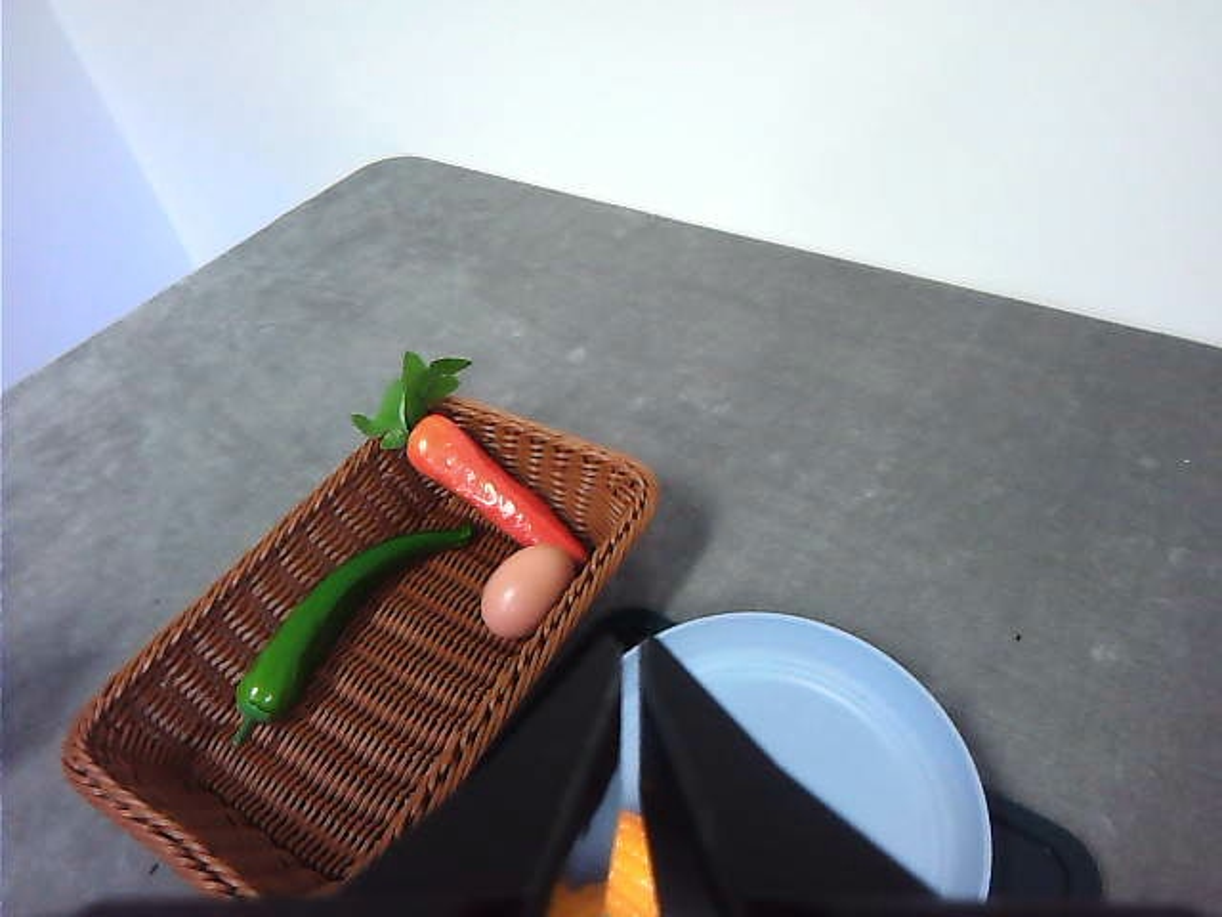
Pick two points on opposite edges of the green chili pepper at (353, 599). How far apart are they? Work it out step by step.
True size: about 14.5 cm
Edges: (236, 709), (427, 530)
Apparent size = sqrt((427 - 236)^2 + (709 - 530)^2) = 262 px
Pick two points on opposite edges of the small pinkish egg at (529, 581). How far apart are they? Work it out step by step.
True size: about 5.8 cm
Edges: (490, 632), (556, 548)
Apparent size = sqrt((556 - 490)^2 + (632 - 548)^2) = 107 px
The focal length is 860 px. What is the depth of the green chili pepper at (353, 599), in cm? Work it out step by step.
Distance from the camera = focal length * true size / apparent size = 860 * 14.5 / 262 = 47.6 cm
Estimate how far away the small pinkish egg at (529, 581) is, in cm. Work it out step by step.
Distance from the camera = focal length * true size / apparent size = 860 * 5.8 / 107 = 46.6 cm
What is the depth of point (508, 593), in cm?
46.6
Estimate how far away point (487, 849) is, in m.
0.071
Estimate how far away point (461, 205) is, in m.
0.902
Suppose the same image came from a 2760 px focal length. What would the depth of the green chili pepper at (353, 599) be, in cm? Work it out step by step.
Distance from the camera = focal length * true size / apparent size = 2760 * 14.5 / 262 = 152.7 cm
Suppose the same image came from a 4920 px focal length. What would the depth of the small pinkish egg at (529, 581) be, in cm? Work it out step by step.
Distance from the camera = focal length * true size / apparent size = 4920 * 5.8 / 107 = 266.7 cm
